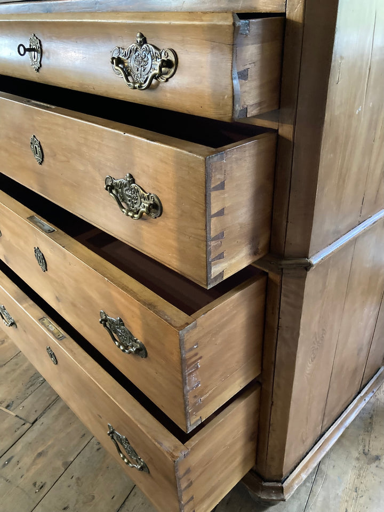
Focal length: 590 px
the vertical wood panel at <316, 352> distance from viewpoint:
113 cm
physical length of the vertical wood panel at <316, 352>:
43 cm
